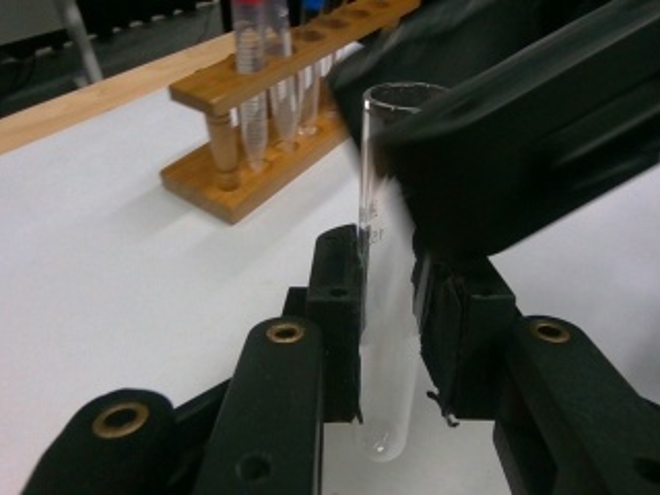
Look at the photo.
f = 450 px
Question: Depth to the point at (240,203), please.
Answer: 29.0 centimeters

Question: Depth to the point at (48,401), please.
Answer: 20.7 centimeters

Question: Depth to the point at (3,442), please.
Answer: 19.4 centimeters

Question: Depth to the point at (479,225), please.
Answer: 7.8 centimeters

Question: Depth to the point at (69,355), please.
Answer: 22.4 centimeters

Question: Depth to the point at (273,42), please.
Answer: 27.1 centimeters

